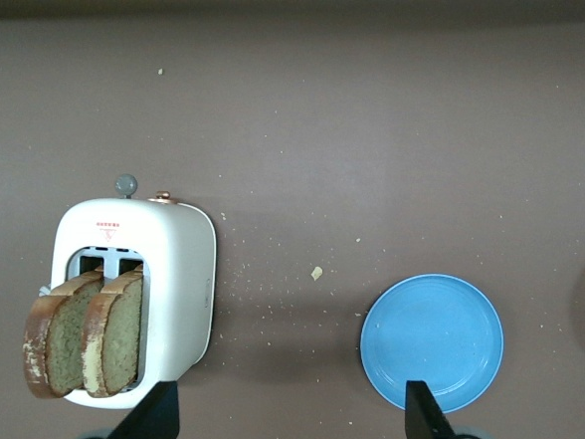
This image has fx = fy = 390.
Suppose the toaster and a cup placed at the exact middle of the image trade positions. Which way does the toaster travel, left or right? right
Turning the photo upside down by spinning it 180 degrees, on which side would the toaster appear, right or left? right
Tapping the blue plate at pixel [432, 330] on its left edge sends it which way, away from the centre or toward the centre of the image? away from the centre
